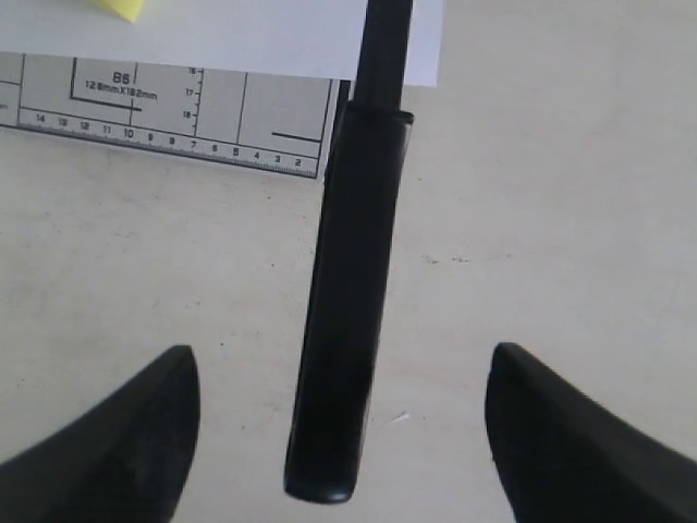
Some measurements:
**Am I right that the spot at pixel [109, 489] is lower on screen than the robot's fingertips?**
yes

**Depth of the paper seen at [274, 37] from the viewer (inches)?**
10.1 inches

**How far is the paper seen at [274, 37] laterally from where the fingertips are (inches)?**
left by 1.2 inches

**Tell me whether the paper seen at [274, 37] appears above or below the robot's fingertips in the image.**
above

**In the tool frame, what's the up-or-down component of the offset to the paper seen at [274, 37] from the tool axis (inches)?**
up by 2.8 inches

